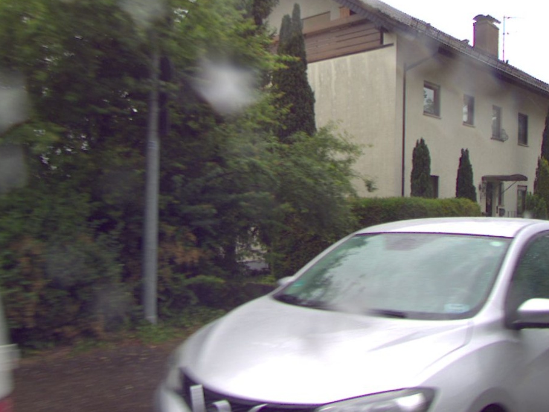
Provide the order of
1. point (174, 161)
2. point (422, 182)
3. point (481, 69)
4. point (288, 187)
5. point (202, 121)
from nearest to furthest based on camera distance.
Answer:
point (174, 161)
point (202, 121)
point (288, 187)
point (422, 182)
point (481, 69)

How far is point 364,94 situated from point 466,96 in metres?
4.99

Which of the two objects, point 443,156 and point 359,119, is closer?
point 359,119

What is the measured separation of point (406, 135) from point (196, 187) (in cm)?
1124

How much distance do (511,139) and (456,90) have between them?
5.29 metres

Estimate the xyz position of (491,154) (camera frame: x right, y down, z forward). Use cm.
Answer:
(796, -183, 2346)

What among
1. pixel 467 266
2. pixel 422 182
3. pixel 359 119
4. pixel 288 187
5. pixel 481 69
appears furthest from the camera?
pixel 481 69

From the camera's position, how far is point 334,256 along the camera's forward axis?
4.41m

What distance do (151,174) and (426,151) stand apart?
11.4m

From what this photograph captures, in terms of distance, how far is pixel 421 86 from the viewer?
19.2 meters

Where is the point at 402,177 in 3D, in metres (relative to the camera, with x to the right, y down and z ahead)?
(3.68, -0.80, 18.15)

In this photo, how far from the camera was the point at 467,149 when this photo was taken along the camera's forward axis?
1973cm

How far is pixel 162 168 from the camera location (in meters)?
7.96

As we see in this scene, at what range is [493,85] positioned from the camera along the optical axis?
23543 millimetres

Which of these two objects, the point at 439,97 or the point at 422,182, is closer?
the point at 422,182

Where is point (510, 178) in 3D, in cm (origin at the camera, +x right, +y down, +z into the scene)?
(910, -102, 2480)

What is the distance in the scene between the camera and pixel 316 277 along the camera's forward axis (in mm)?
4260

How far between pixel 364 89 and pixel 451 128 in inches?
155

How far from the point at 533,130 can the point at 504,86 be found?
355cm

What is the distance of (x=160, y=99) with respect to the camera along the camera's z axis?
7.88m

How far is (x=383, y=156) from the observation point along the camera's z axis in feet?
59.9

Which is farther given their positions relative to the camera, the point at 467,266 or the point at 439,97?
the point at 439,97

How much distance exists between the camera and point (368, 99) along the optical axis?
18.6m
